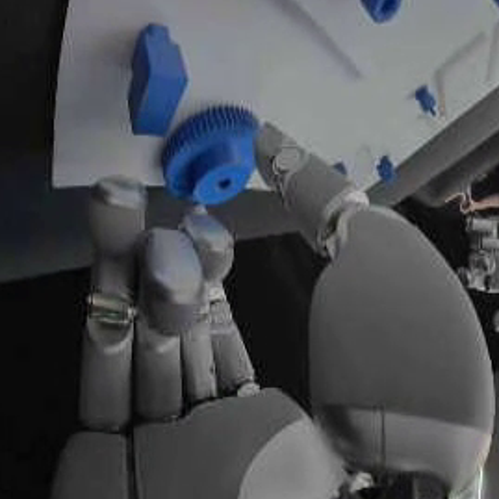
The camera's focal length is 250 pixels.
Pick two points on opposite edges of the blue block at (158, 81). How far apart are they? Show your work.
Physical size: about 3.2 cm
Edges: (151, 137), (165, 26)
Size in the image = sqrt((165 - 151)^2 + (137 - 26)^2) = 112 px
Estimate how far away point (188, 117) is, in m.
0.114
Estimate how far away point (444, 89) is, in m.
0.167
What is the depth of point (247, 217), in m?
0.278
